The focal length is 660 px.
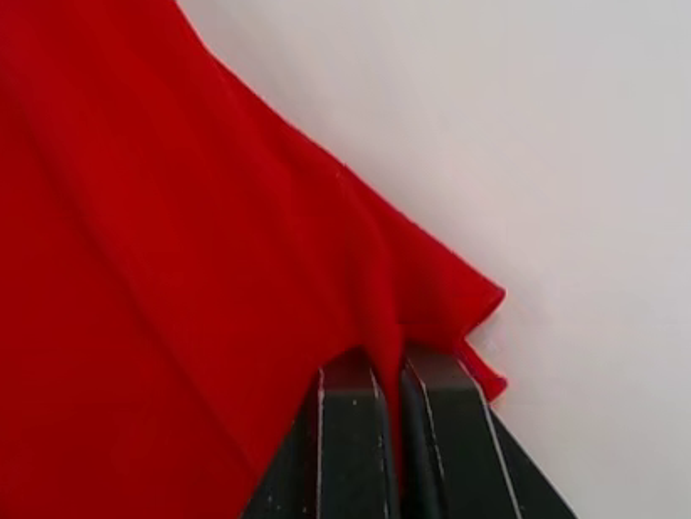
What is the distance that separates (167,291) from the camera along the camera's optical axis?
106 millimetres

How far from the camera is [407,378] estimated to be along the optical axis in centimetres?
7.7

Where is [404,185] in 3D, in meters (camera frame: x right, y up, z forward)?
(0.010, 0.012, 0.110)

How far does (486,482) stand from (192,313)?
2.27 inches

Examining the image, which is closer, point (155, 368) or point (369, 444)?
point (369, 444)

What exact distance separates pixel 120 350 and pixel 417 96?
6.7 cm

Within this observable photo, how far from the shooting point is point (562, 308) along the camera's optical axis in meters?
0.104

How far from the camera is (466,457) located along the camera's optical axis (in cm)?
6.5

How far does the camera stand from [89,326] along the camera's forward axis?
11.0cm

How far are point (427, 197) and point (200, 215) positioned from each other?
0.037 meters

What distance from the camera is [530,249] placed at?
0.106 m

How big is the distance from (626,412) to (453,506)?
0.052 metres

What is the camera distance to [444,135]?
0.379ft

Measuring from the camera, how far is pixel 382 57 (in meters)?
0.128

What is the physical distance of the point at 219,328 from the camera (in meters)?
0.103

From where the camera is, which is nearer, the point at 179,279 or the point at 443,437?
the point at 443,437

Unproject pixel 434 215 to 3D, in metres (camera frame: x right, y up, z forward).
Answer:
(0.014, 0.007, 0.108)

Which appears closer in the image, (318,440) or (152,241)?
(318,440)

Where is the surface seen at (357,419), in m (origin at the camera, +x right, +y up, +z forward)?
(0.001, -0.017, 0.069)

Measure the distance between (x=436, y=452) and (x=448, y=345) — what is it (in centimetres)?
3.2

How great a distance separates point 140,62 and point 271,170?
3.4 cm
